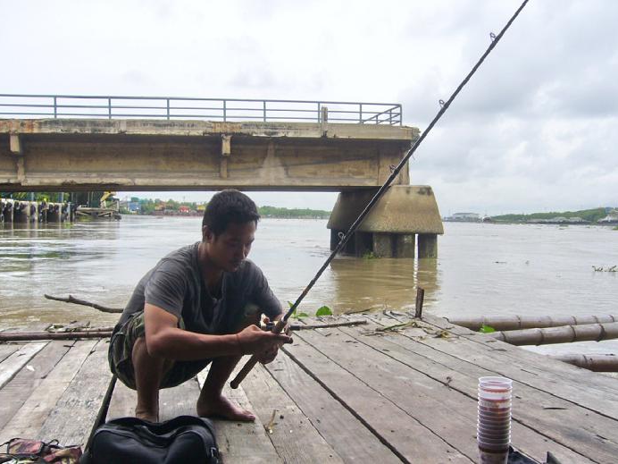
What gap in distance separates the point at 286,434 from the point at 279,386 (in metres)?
0.72

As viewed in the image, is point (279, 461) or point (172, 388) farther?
point (172, 388)

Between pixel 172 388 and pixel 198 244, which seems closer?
pixel 198 244

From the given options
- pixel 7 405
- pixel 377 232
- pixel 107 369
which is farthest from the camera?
pixel 377 232

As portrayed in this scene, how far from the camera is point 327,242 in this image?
1168 inches

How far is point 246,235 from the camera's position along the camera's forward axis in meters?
2.30

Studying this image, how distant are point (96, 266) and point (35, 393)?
40.9 feet

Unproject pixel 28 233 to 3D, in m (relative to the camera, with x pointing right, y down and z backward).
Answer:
(-14.63, 0.09, -30.69)

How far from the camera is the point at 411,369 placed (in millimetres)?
3500

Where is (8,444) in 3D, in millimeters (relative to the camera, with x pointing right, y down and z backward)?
(-1106, 782, -2168)

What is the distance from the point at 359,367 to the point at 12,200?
1765 inches

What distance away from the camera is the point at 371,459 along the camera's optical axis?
2.20 metres

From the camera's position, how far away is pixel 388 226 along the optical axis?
59.6 ft

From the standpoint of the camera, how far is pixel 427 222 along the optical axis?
725 inches

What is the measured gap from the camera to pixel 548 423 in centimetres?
256

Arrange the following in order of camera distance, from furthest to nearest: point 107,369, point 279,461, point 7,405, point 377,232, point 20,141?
1. point 377,232
2. point 20,141
3. point 107,369
4. point 7,405
5. point 279,461

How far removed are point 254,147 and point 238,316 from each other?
14.9 meters

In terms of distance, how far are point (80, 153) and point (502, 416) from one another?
1603cm

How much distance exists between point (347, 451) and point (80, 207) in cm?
7524

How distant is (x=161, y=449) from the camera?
197cm

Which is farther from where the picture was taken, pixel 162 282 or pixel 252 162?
pixel 252 162

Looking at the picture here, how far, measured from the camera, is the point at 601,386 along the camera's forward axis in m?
3.11

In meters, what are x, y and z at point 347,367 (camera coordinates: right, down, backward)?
(0.23, 0.82, -3.56)
